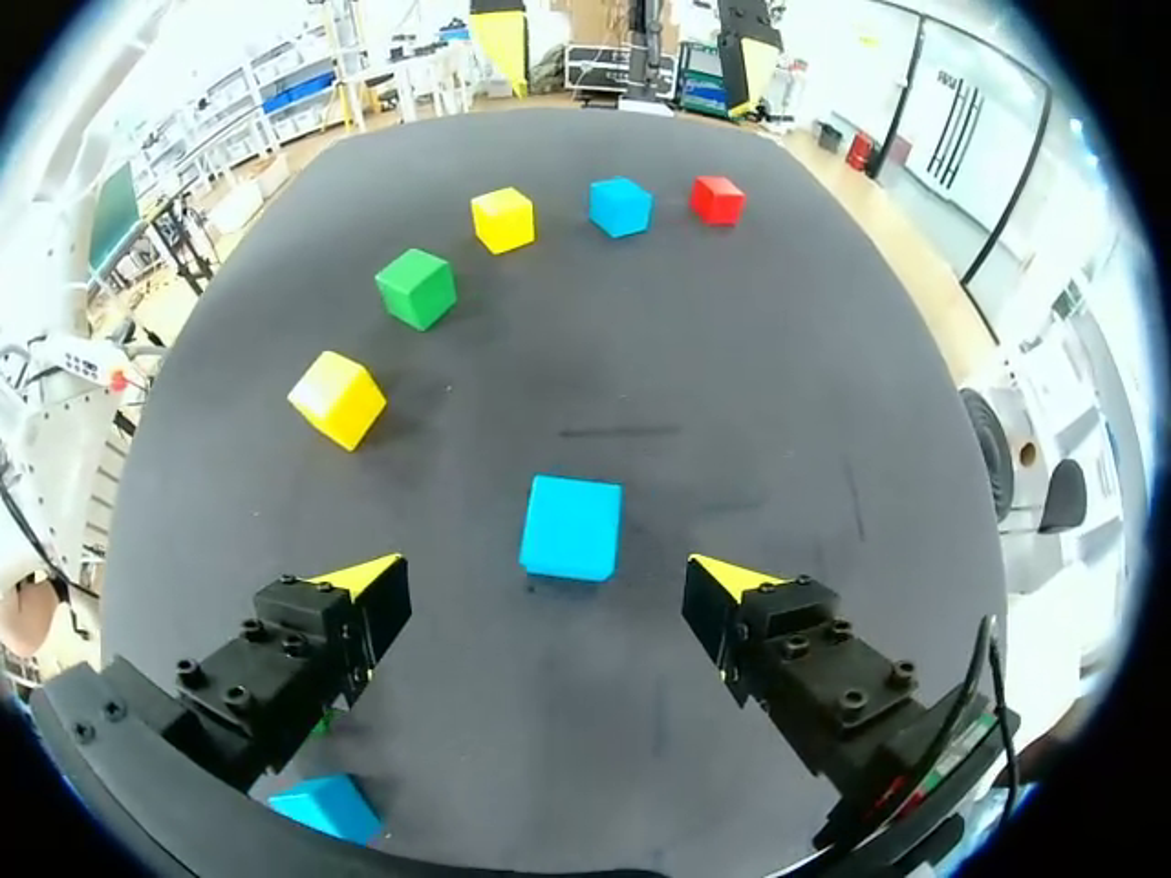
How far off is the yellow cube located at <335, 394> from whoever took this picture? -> I'd say 14.5 centimetres.
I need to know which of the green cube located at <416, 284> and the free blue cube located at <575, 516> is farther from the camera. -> The green cube is deeper.
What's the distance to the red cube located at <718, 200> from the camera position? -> It's about 23.7 centimetres away.
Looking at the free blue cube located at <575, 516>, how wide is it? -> Around 3.0 centimetres across.
